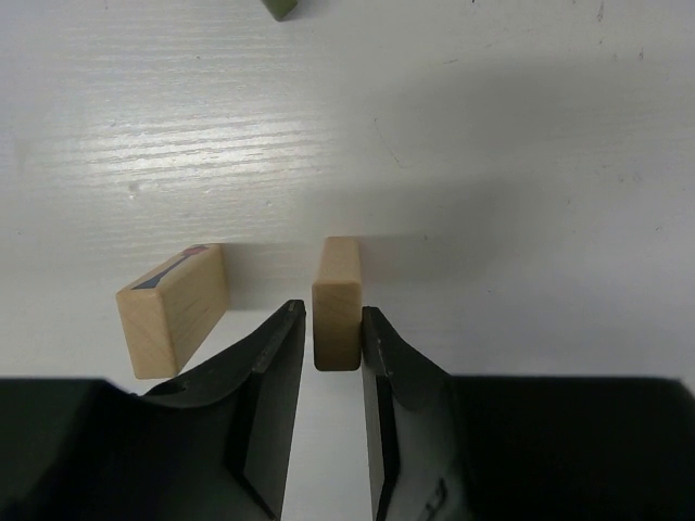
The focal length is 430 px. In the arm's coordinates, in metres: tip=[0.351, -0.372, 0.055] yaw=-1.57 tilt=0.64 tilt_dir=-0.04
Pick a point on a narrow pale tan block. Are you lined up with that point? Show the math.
Narrow pale tan block: pixel (337, 290)
Going straight down, the gripper lands at: (330, 312)
Error right in the image: about 0.002 m
Error up in the image: about 0.014 m
Image right, in the arm's axes = (cos(yaw), sin(yaw)) = (cos(-1.57), sin(-1.57)) = (0.001, -1.000)
Image up, in the arm's axes = (-sin(yaw), cos(yaw)) = (1.000, 0.001)
Move = error right * image right + error up * image up = 0.002 * (0.001, -1.000) + 0.014 * (1.000, 0.001) = (0.014, -0.002) m
Target = tip + move = (0.351, -0.372) + (0.014, -0.002) = (0.365, -0.374) m
Distance to move = sqrt(0.014^2 + (-0.002)^2) = 0.014 m
Lined up (within 0.02 m)? 0.014 < 0.02, so yes
